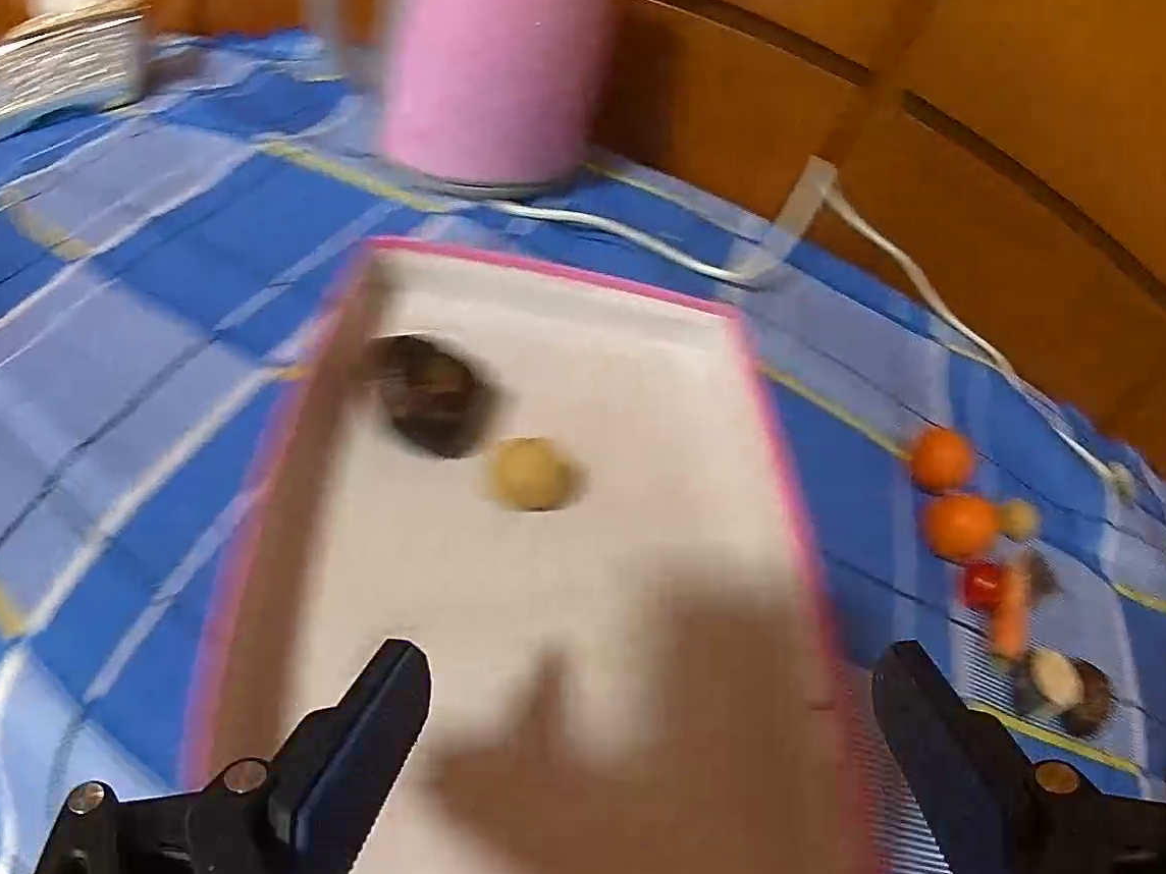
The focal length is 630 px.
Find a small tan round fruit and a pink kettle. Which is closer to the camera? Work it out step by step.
Small tan round fruit: pixel (532, 475), depth: about 22.4 cm
Pink kettle: pixel (504, 14), depth: about 27.4 cm
Comparison: 22.4 < 27.4
Closer to the camera: small tan round fruit
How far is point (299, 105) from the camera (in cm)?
38.8
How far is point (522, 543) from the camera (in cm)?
22.0
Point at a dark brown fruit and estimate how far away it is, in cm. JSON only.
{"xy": [434, 397], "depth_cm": 21.6}
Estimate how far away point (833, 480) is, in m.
0.316
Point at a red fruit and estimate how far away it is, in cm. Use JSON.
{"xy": [985, 585], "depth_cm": 28.8}
